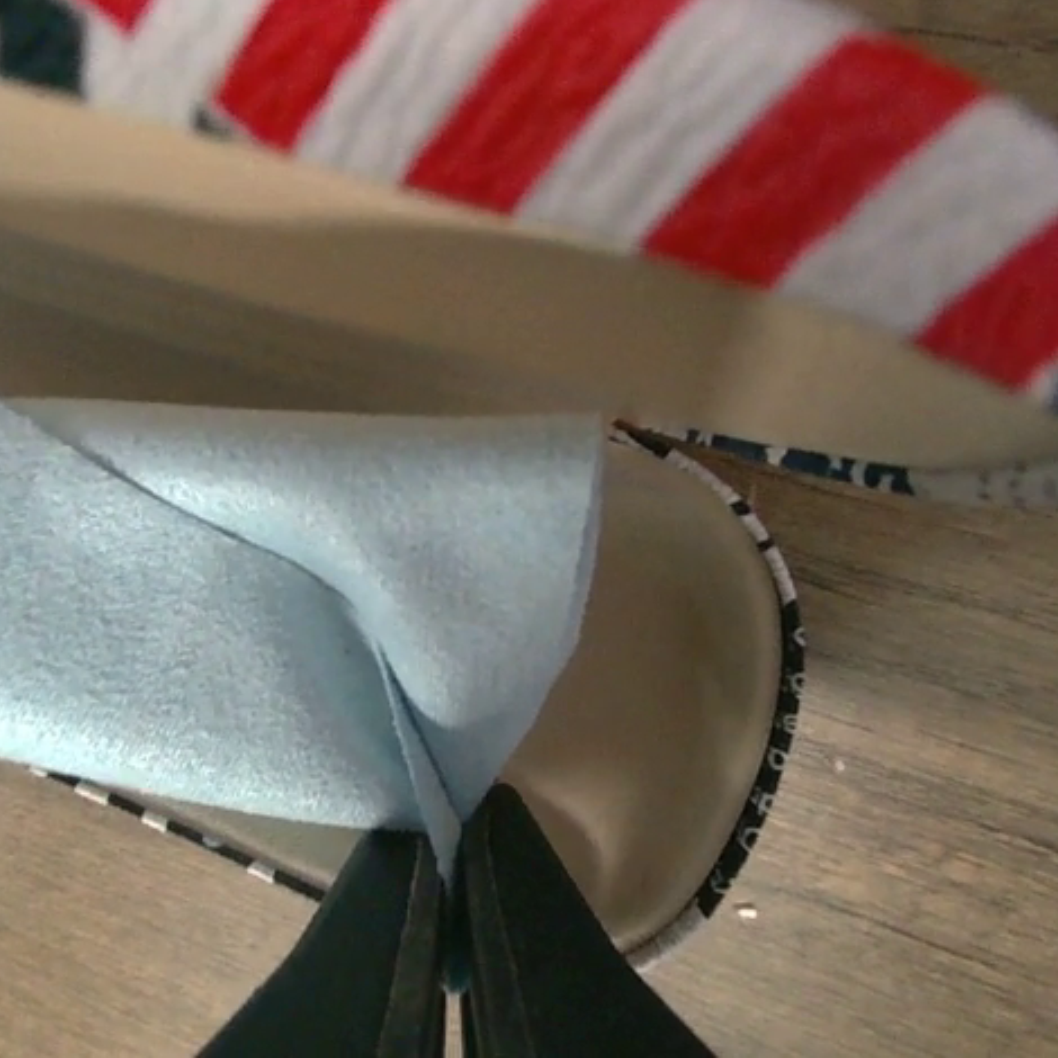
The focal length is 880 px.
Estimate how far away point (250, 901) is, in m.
0.154
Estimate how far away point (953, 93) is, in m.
0.075
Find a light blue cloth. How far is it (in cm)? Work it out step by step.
Pixel: (309, 617)
Edges: (110, 781), (160, 407)
Size in pixels = sqrt((160 - 110)**2 + (781 - 407)**2) = 377 px
Real size ~ 3.6 cm
Distance = focal length * real size / size in pixels = 880 * 3.6 / 377 = 8.4 cm
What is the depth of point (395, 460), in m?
0.075
